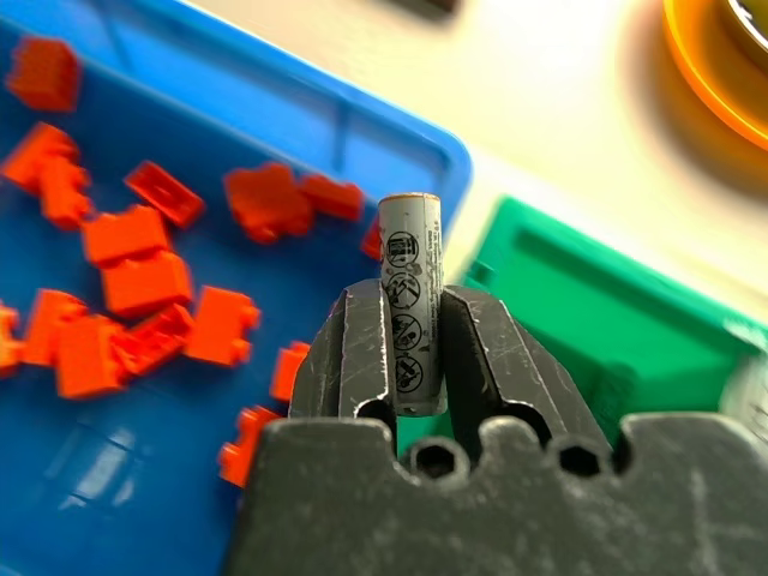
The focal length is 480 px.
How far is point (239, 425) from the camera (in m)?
0.21
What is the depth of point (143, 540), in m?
0.19
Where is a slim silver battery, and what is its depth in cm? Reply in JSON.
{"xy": [409, 216], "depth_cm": 10.1}
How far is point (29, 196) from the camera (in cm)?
22.9
